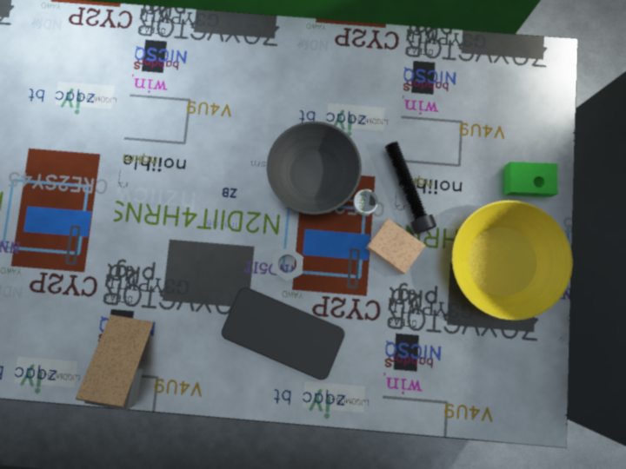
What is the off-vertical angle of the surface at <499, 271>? 90°
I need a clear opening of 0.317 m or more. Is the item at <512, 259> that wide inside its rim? Nope
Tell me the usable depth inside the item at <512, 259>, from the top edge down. 0.037 m
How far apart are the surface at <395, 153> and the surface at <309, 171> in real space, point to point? 0.119 m
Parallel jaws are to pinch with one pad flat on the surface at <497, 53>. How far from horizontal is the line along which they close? 90°
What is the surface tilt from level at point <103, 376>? 31°
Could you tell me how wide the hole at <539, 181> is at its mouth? 0.015 m
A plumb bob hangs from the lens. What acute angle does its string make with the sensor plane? 83°
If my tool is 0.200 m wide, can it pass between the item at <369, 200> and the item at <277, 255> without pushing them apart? Nope
